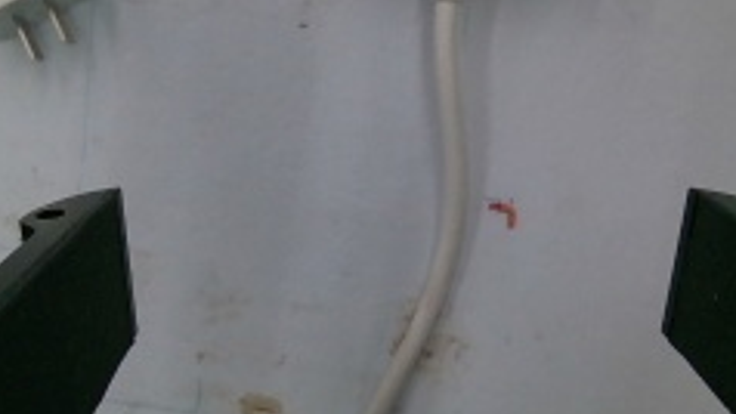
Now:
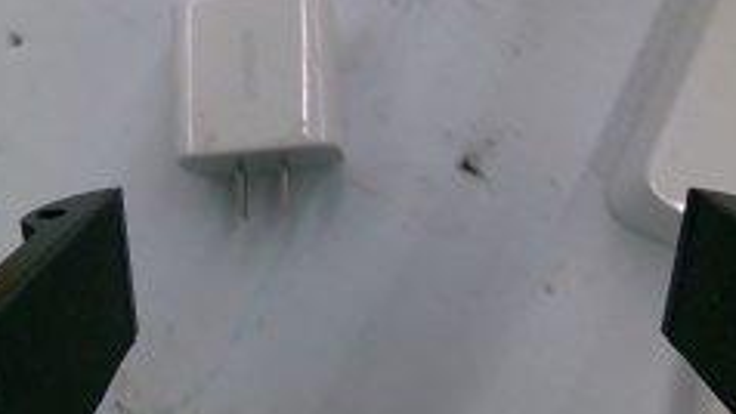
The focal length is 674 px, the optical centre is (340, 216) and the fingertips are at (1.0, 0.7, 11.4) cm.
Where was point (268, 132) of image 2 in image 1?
out of view
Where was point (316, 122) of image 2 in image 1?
out of view
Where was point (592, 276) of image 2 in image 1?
[334, 2]
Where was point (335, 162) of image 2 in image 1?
out of view
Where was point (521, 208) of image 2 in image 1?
out of view
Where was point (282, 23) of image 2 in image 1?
out of view
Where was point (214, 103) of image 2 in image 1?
out of view
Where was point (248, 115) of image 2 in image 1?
out of view
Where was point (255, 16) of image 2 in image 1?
out of view
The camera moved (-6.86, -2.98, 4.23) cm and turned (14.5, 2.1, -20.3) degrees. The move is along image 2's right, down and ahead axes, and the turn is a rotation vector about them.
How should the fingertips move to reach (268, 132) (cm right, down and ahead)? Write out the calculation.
In image 1: out of view, so can't triangulate
Depth ≈ 18.1 cm
Right of the camera = (x - centre x) * depth / focal length = (268 - 340) * 18.1 / 674 = -1.9 cm
Down from the camera = (y - centre y) * depth / focal length = (132 - 216) * 18.1 / 674 = -2.3 cm
Offset = (right, down, depth) - fingertips = (-1.9, -2.3, 18.1) - (1.0, 0.7, 11.4) = (-2.9, -3.0, 6.7) cm
Would the fingertips close on that exact spot? no
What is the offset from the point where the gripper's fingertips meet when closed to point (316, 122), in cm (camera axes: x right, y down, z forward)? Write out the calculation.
In image 1: out of view, so can't triangulate
Depth ≈ 18.2 cm
Right of the camera = (x - centre x) * depth / focal length = (316 - 340) * 18.2 / 674 = -0.6 cm
Down from the camera = (y - centre y) * depth / focal length = (122 - 216) * 18.2 / 674 = -2.5 cm
Offset = (right, down, depth) - fingertips = (-0.6, -2.5, 18.2) - (1.0, 0.7, 11.4) = (-1.6, -3.2, 6.8) cm
Would the fingertips close on that exact spot? no
